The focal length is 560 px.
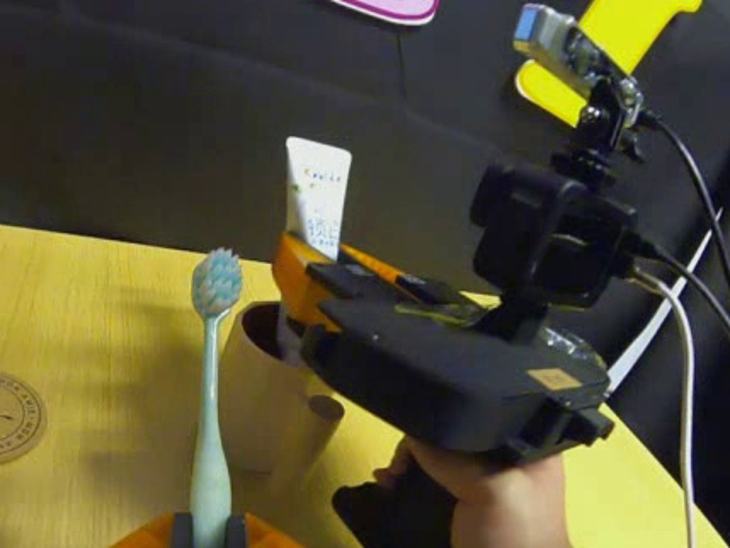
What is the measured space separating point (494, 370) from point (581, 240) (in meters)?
0.077

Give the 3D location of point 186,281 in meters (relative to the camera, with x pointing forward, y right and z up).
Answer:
(0.521, -0.177, -0.009)

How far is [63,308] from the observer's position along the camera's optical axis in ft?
1.318

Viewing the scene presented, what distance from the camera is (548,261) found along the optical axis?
235 mm

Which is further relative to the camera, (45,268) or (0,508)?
(45,268)

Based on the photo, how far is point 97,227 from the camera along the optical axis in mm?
513

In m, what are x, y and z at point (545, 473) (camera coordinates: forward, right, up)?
(0.234, 0.091, -0.103)

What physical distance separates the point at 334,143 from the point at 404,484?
39.1cm

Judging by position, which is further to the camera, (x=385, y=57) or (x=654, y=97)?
(x=654, y=97)

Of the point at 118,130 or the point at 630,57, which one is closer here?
the point at 118,130

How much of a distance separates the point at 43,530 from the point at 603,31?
744 millimetres

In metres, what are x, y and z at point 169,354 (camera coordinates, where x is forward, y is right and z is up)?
(0.409, -0.154, -0.074)

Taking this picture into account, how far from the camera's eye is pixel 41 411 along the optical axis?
29.5 centimetres

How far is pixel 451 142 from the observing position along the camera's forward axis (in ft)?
1.943

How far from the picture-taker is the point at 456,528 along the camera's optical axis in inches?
8.94

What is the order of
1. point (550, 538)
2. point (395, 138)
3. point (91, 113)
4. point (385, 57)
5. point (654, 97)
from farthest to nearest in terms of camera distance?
point (654, 97), point (395, 138), point (385, 57), point (91, 113), point (550, 538)

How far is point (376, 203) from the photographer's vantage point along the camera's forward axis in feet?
2.021

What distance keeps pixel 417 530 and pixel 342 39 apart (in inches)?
17.81

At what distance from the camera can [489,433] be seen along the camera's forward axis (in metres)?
0.204

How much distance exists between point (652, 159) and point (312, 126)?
51.6 cm

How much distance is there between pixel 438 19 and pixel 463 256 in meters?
0.349

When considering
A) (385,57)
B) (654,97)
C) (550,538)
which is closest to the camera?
(550,538)

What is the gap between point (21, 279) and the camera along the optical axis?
0.414m
